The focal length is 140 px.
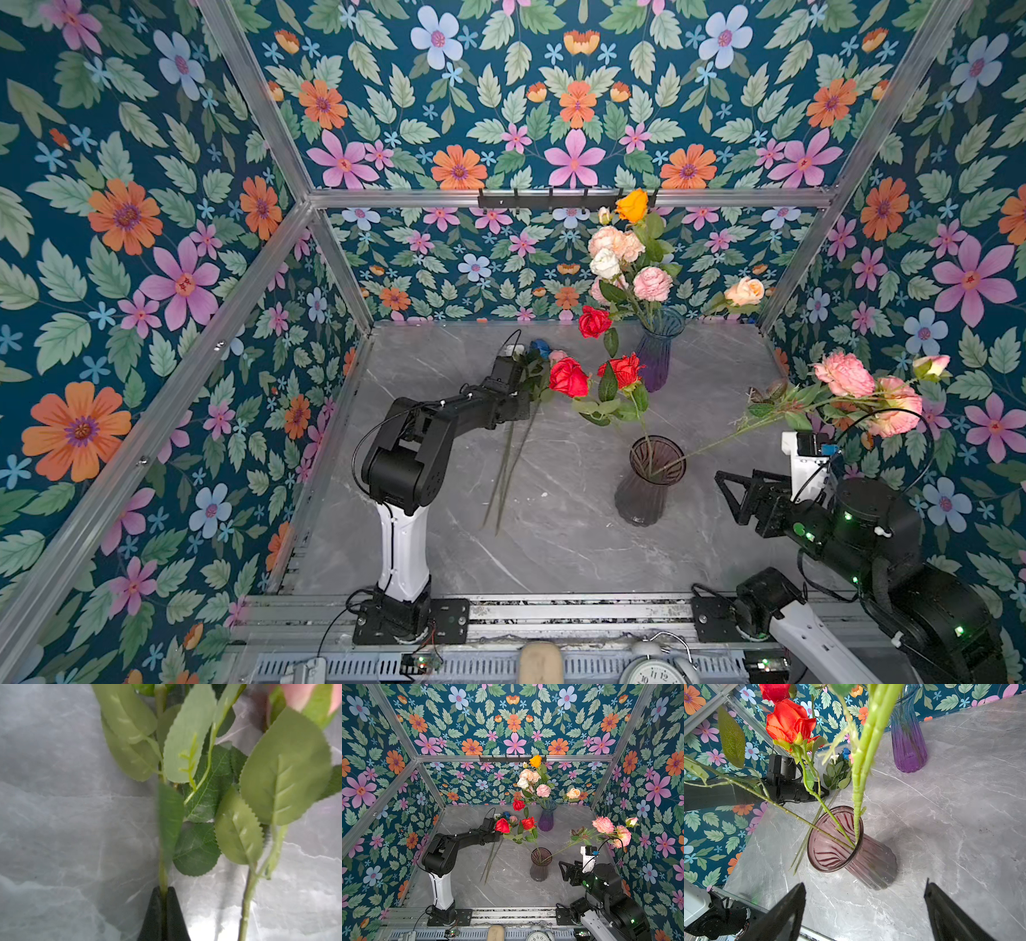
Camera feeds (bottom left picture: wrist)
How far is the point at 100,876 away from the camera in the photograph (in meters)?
0.091

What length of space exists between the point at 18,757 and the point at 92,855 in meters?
0.077

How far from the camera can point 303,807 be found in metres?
0.088

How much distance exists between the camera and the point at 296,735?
8.4 centimetres

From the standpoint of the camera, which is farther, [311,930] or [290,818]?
[311,930]

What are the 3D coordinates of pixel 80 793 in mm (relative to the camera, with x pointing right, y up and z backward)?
(-61, 12, -94)

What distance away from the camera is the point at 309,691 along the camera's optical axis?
0.091m

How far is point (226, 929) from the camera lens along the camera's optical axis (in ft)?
0.340

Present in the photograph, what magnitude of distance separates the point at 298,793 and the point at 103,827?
122 mm

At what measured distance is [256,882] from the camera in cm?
11.0

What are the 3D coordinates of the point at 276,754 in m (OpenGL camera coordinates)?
(0.062, 0.031, -0.086)

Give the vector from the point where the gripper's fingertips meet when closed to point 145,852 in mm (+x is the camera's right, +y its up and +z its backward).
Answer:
(-14, 26, -5)

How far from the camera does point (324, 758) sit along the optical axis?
0.082m

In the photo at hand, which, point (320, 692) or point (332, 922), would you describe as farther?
point (332, 922)

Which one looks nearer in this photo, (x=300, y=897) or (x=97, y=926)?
(x=97, y=926)

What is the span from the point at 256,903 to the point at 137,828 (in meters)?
0.104

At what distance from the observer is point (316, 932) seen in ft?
0.386

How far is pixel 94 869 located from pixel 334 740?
0.760 feet

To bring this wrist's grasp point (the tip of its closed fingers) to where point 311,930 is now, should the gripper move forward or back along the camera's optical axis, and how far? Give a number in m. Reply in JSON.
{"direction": "forward", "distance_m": 0.023}

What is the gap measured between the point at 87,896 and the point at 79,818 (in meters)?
0.047

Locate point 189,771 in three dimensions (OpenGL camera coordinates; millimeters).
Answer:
(10, 21, -81)

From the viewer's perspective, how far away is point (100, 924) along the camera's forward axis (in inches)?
3.48

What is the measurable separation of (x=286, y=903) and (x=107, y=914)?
13.3 centimetres

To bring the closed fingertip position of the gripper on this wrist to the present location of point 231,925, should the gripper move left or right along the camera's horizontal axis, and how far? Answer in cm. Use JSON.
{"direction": "right", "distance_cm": 4.8}

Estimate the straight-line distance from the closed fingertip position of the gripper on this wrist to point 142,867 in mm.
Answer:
23
